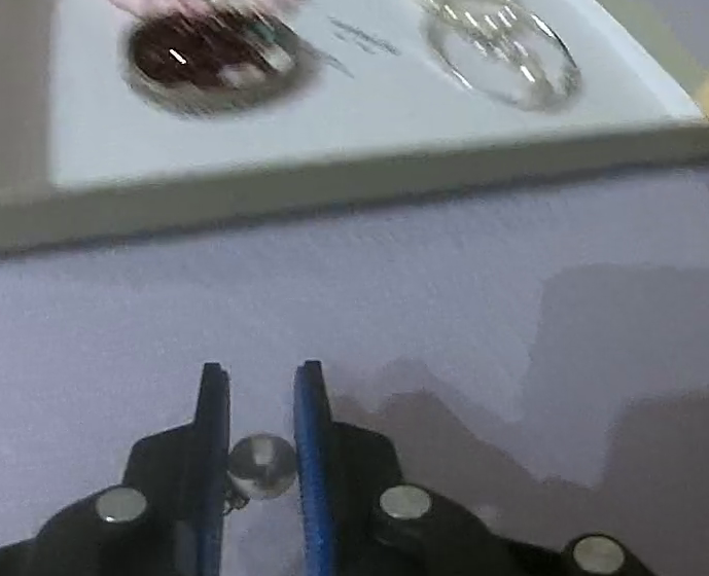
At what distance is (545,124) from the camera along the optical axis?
238 millimetres

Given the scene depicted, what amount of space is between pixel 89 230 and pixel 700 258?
0.687 ft

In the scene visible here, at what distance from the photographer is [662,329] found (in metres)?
0.190

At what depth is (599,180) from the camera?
0.737ft

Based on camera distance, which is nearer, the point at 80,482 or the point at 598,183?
the point at 80,482

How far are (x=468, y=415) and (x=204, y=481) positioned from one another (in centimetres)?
9.5

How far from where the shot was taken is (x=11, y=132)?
0.185 metres

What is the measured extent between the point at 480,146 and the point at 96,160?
121 mm

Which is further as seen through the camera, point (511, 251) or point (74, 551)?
point (511, 251)

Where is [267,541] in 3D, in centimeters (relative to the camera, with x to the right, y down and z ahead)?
(-1.8, 5.8, 13.4)

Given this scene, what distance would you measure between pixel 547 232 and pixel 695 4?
11.60 inches

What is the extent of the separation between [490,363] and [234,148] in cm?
10.6

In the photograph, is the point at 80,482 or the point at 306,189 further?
the point at 306,189

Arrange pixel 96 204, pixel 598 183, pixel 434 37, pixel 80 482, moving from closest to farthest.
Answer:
pixel 80 482
pixel 96 204
pixel 598 183
pixel 434 37

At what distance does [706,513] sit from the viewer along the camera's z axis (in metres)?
0.155

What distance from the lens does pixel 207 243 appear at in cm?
17.8

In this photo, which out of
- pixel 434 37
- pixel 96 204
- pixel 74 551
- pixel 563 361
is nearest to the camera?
pixel 74 551

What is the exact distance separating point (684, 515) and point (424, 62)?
0.194 meters

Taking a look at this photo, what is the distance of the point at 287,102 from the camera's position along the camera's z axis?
0.219 metres

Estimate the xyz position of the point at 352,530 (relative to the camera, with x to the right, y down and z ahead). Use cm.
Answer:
(0.0, 3.0, 7.5)

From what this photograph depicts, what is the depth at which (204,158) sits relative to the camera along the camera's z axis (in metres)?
0.196

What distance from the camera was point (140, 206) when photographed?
16.1cm

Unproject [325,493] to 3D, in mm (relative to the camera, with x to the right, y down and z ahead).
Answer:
(-3, 27, 81)
